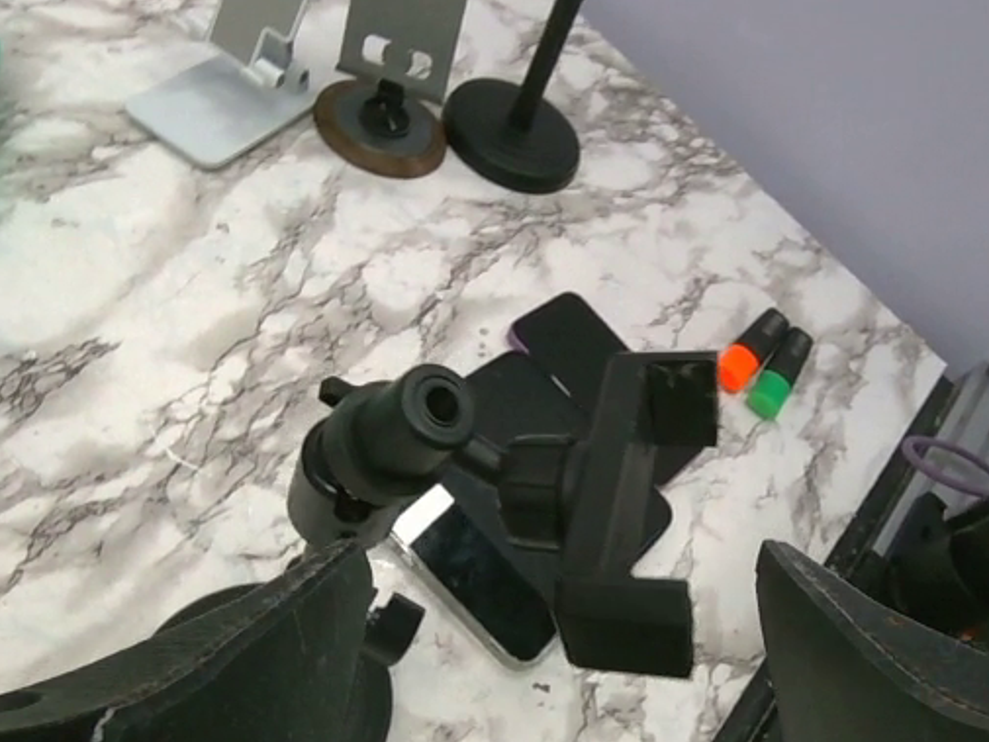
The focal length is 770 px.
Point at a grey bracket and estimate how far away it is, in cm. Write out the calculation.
Location: (402, 32)
Endpoints: (347, 18), (454, 43)
Apparent size = √((454 - 347)² + (43 - 18)²) = 110 px
Actual size ≈ 6.7 cm
Depth = focal length · actual size / apparent size = 770 · 6.7 / 110 = 46.9 cm
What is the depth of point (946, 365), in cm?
75.4
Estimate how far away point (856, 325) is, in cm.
69.1
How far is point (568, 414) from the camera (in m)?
0.488
